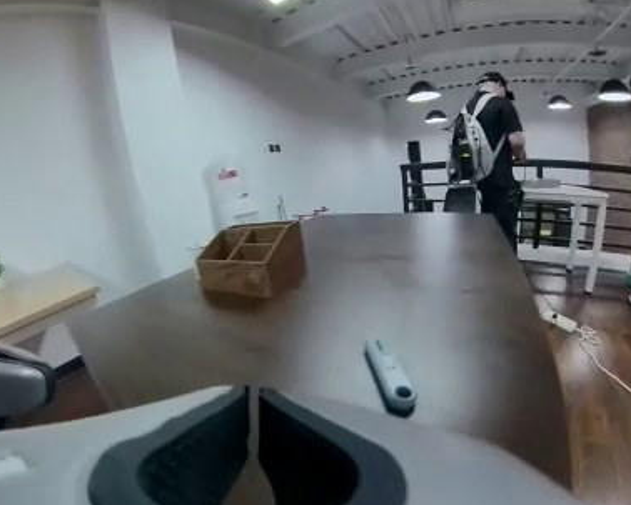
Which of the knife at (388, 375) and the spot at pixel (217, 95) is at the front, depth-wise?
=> knife at (388, 375)
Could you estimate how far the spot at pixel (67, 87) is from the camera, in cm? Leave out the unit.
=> 96.9
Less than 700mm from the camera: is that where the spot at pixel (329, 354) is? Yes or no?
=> Yes
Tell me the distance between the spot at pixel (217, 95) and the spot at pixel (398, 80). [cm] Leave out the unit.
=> 442.1
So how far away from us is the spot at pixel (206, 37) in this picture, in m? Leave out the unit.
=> 1.822
